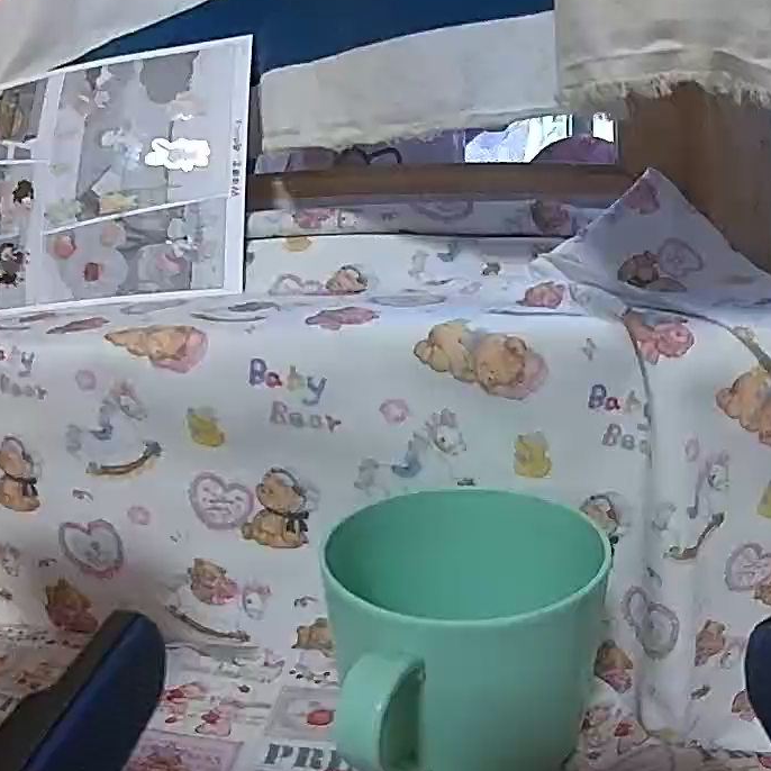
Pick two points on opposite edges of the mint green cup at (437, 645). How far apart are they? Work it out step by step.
Real size ~ 7.8 cm
Opposite edges: (332, 634), (593, 662)
Apparent size = sqrt((593 - 332)**2 + (662 - 634)**2) = 262 px
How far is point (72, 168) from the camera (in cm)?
33.8
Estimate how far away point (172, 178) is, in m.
0.34
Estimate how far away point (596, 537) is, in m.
0.22
